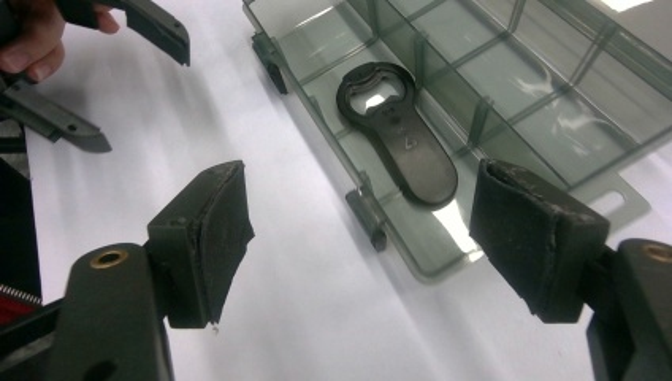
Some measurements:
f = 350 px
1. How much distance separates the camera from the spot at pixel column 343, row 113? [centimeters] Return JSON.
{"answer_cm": 20.3}
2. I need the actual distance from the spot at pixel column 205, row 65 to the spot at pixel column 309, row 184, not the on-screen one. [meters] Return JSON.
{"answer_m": 0.132}
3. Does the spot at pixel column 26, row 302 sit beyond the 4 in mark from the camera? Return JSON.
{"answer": true}
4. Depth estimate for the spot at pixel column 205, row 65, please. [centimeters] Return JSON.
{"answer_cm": 25.3}
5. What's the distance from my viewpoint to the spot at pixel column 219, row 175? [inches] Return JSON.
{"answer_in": 3.6}
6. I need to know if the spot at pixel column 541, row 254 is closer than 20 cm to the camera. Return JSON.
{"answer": true}
